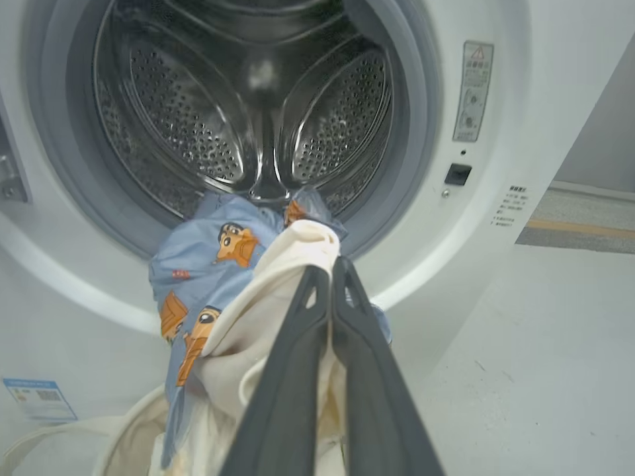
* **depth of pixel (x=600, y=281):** 1099 mm
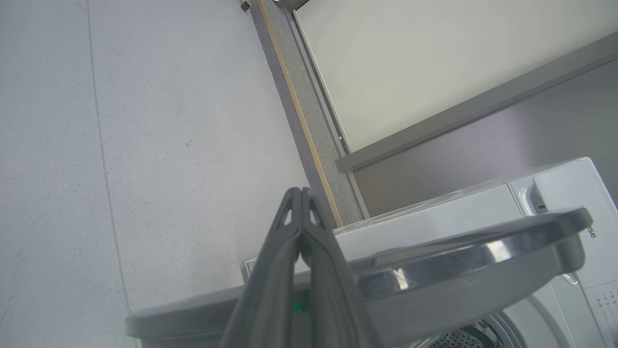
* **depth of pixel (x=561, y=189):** 390 mm
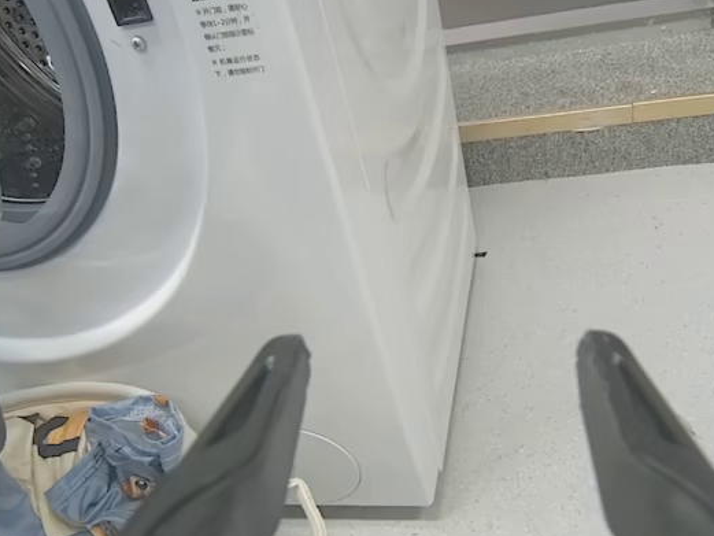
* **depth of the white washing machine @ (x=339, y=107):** 436 mm
